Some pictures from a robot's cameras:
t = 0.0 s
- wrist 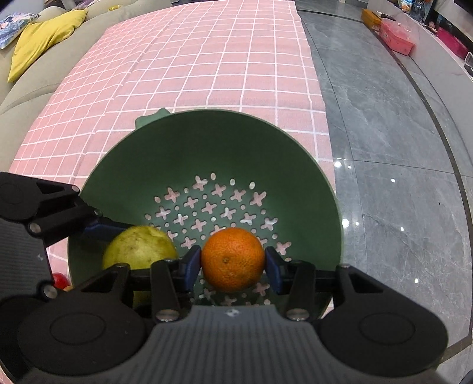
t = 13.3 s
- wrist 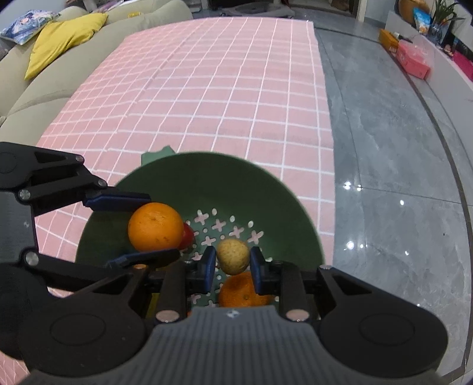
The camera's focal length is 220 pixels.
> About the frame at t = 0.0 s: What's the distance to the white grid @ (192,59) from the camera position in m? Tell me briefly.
Roughly 0.342m from the viewpoint.
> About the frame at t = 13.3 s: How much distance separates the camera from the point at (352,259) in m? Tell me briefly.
Estimated at 0.589m.
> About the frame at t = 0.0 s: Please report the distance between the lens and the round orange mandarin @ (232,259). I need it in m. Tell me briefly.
I'd estimate 0.127m.
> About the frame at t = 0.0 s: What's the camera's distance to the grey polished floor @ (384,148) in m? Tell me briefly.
Somewhere near 0.705m.
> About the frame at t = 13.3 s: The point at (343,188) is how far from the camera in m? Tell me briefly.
0.699m, roughly.
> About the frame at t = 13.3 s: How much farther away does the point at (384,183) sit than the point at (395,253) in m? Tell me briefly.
0.113m farther.
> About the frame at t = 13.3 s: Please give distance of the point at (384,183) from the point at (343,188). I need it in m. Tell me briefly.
Around 0.186m.
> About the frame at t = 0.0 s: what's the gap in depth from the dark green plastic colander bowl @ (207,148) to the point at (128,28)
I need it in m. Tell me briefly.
The gap is 0.282m.
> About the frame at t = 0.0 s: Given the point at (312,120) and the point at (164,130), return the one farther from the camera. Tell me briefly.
The point at (312,120) is farther.
